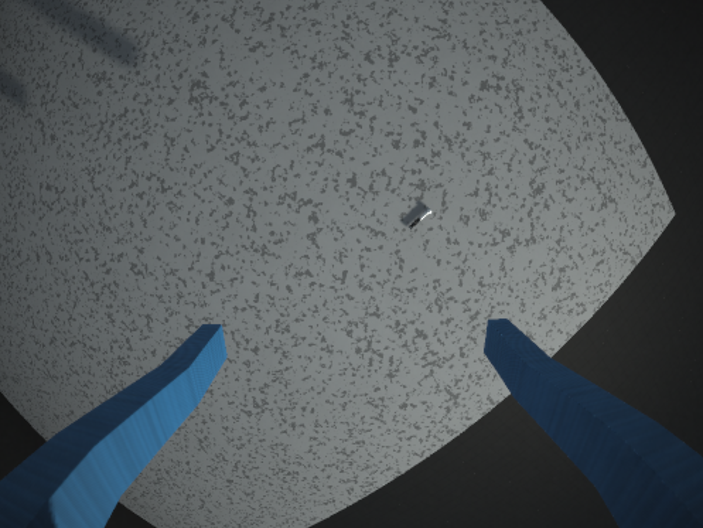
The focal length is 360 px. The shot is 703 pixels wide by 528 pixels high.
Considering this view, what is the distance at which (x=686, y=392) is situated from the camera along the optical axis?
108.9 centimetres

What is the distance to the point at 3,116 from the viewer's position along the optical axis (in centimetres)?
18.5

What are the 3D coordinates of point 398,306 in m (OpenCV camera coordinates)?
(0.030, 0.028, 0.231)

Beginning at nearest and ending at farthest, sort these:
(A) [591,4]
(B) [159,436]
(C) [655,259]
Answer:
1. (B) [159,436]
2. (A) [591,4]
3. (C) [655,259]

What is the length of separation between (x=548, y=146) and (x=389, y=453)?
0.860 ft

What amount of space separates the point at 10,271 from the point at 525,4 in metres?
0.468

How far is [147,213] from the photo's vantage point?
8.36 inches

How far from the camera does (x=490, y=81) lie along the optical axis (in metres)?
0.192

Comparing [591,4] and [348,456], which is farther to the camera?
[591,4]

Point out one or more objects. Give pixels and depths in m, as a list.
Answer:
- bolt (423, 215): 0.211 m

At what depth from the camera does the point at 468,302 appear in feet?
0.757

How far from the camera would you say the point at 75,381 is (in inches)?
9.90

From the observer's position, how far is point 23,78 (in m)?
0.178

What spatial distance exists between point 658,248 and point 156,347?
4.481 ft

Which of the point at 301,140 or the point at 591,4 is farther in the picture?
the point at 591,4

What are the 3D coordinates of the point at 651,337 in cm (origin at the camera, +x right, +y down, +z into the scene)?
(112.6, 27.8, 99.2)

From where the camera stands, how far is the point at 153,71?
187mm

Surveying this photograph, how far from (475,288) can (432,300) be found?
3.1cm
